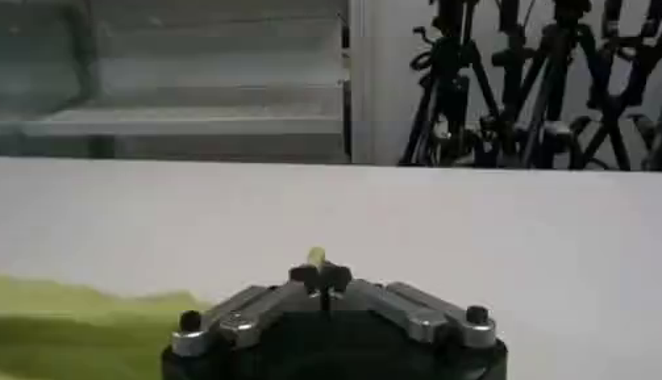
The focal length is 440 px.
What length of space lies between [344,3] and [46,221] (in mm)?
648

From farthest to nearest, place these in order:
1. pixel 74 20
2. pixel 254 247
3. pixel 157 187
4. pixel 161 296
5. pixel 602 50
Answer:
pixel 74 20
pixel 602 50
pixel 157 187
pixel 254 247
pixel 161 296

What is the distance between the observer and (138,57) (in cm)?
141.3

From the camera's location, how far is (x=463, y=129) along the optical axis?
1.036m

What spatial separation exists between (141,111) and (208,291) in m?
1.028

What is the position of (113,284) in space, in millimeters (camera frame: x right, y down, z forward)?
(-178, 78, 348)

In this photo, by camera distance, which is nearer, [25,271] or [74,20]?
[25,271]

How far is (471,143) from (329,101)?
0.381 metres

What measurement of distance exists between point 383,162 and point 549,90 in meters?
0.606

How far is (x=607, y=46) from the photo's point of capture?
112.8 centimetres

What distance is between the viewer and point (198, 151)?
1.460m

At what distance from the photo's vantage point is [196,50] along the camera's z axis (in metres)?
1.376

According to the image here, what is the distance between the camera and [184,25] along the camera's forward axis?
1.350 metres

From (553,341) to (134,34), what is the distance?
1.484 metres

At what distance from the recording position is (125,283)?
0.350 m

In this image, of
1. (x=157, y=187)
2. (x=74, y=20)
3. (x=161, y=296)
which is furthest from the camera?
(x=74, y=20)

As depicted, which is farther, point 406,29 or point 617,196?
point 406,29

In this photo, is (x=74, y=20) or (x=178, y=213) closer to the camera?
(x=178, y=213)

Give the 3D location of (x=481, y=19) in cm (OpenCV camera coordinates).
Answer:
(46.9, -53.6, 137.7)

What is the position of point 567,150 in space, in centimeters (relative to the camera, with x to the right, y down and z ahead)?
(61.5, -10.3, 115.9)

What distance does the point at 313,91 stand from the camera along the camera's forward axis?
4.206 feet

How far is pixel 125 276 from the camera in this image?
0.358 metres

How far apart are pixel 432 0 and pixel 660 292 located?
0.941 meters
